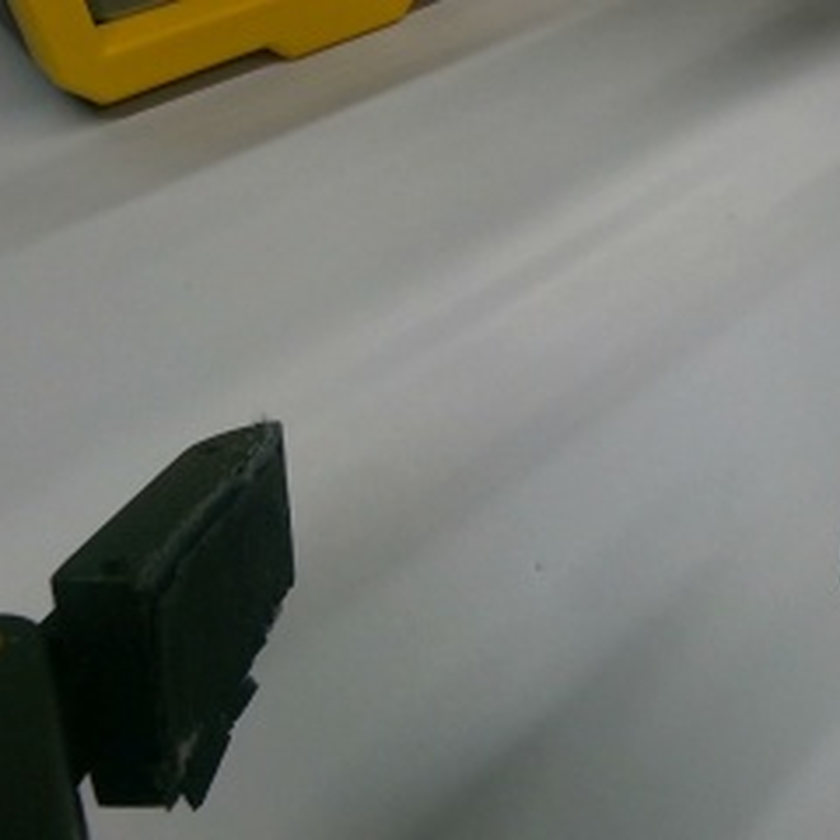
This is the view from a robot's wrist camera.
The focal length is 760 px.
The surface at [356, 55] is zero millimetres above the work surface.
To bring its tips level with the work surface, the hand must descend sixty-eight millimetres.
